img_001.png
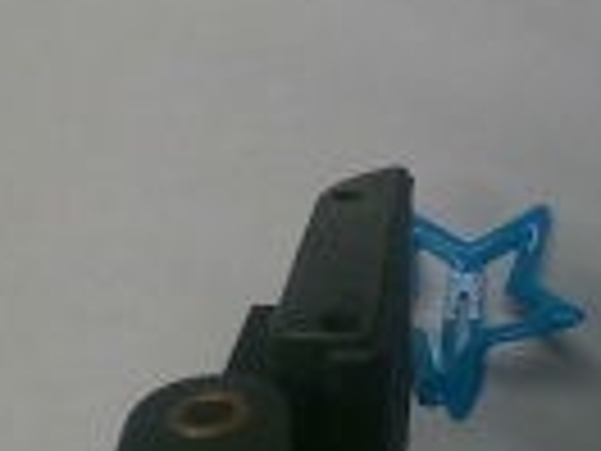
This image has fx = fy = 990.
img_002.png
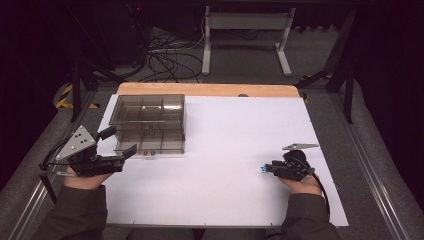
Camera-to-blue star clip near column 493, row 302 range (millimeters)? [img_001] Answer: 125 mm.
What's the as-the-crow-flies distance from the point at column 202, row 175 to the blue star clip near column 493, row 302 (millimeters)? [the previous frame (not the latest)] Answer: 47 mm.
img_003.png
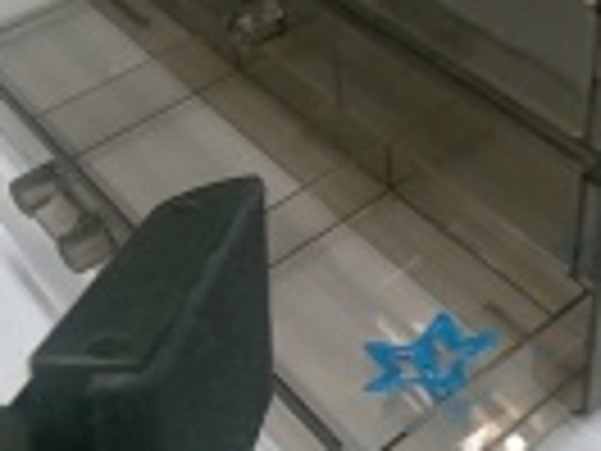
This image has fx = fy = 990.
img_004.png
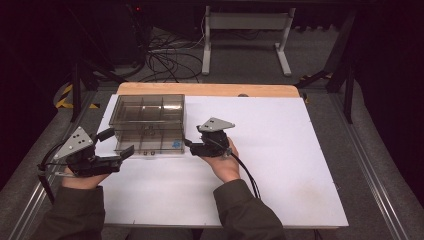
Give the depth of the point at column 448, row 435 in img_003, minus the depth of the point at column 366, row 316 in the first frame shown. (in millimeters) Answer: 108 mm.
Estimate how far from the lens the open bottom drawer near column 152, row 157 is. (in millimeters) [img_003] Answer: 285 mm.
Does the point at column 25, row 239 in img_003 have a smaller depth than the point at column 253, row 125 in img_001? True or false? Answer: False.
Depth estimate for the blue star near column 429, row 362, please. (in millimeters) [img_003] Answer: 222 mm.
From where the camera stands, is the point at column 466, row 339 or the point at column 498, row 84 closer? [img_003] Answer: The point at column 498, row 84.
